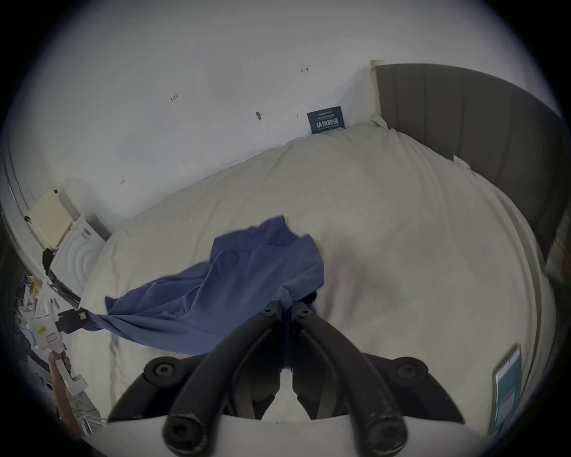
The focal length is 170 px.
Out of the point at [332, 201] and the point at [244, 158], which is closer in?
The nearer one is the point at [332, 201].

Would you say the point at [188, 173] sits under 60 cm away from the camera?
no

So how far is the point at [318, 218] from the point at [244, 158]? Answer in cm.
Roughly 64.9 cm in a straight line.

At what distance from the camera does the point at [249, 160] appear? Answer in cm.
72.3 cm or so.

